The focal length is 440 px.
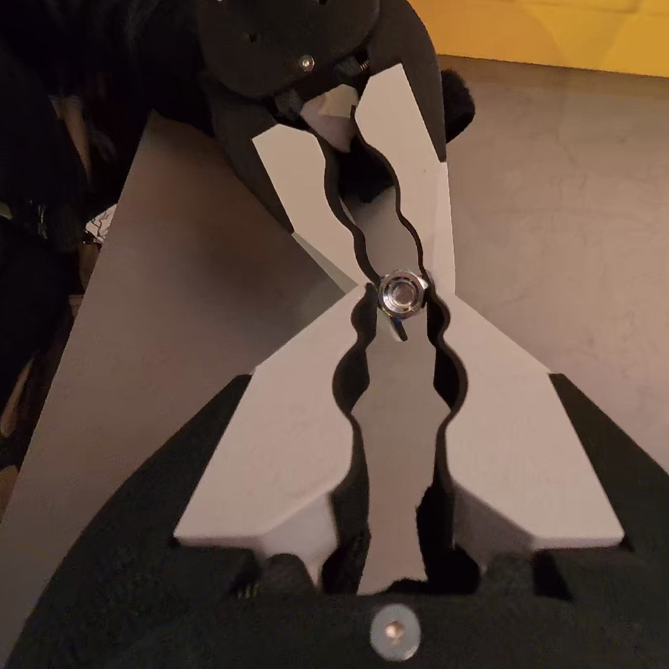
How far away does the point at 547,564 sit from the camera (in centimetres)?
5.8

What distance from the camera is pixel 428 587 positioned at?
0.24m

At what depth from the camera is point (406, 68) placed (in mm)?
164

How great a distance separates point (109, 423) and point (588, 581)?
0.29 m

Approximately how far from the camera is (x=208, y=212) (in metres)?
0.31

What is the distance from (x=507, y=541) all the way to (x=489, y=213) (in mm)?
249

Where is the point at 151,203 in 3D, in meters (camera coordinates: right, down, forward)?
(-0.119, -0.089, 0.317)

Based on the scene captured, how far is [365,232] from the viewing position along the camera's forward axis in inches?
11.25

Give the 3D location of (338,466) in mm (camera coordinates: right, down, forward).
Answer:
(1, 22, 74)

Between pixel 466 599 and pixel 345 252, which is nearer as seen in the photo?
pixel 466 599

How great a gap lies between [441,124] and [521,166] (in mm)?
142

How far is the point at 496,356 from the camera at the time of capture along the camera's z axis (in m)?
0.10

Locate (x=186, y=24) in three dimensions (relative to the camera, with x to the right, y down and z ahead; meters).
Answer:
(-0.079, -0.175, 0.259)

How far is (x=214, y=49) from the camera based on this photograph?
17.8cm

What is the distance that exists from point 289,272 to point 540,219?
0.17 meters

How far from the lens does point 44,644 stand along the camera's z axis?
0.06 m

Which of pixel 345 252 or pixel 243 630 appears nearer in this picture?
pixel 243 630

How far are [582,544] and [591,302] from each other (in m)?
0.23

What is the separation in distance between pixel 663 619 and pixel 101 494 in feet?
0.98

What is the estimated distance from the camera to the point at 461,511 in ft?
0.23
